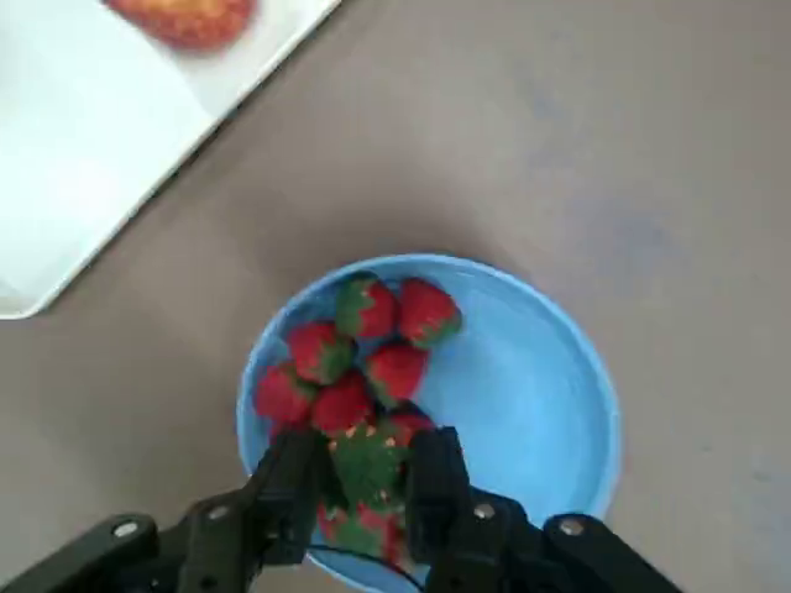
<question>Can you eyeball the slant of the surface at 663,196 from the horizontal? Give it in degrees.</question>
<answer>0</answer>
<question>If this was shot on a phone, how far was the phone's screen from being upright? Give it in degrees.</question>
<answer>77</answer>
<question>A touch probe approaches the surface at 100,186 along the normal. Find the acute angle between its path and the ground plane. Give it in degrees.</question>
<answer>89</answer>
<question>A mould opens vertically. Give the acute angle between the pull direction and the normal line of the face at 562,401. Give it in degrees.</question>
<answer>21</answer>
